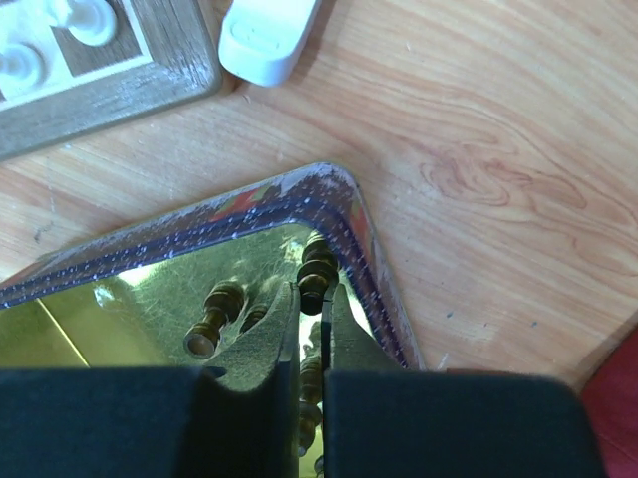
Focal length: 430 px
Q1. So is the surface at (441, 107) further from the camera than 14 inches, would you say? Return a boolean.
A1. false

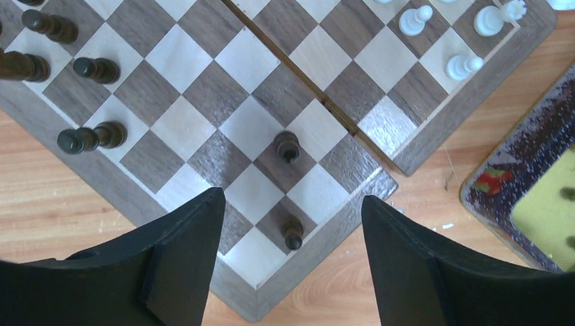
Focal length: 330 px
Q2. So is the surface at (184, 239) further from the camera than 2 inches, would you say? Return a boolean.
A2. true

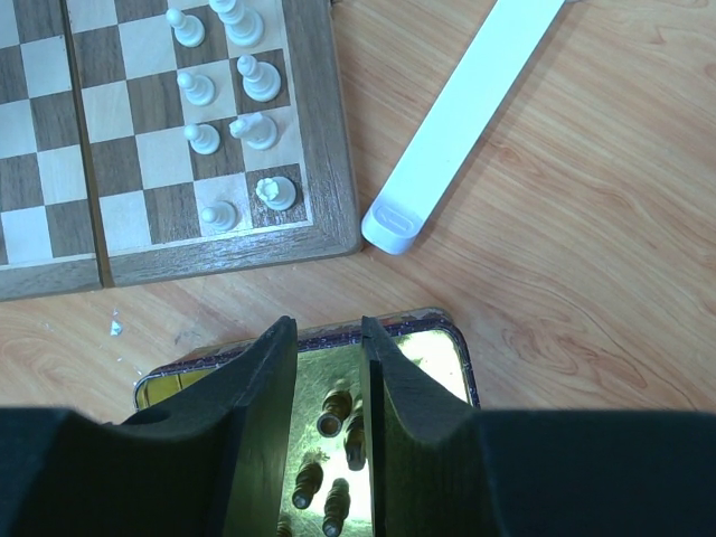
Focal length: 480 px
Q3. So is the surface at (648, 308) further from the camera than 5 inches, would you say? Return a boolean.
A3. true

